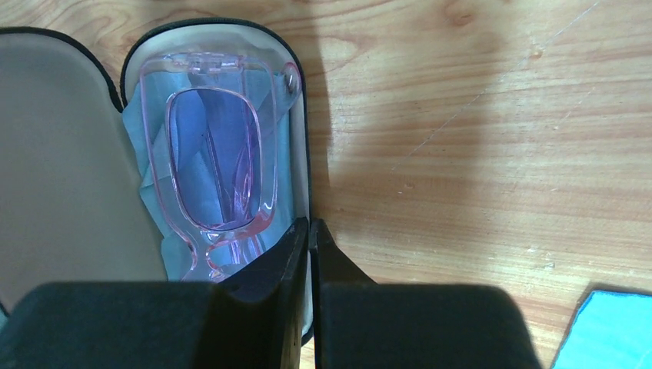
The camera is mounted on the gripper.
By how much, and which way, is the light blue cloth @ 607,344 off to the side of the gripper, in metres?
0.12 m right, roughly.
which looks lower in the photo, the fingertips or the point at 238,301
In the photo, the point at 238,301 appears lower than the fingertips.
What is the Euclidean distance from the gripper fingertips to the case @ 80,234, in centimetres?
11 cm in a straight line.
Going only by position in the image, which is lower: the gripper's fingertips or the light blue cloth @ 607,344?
In the image, the light blue cloth @ 607,344 appears lower than the gripper's fingertips.
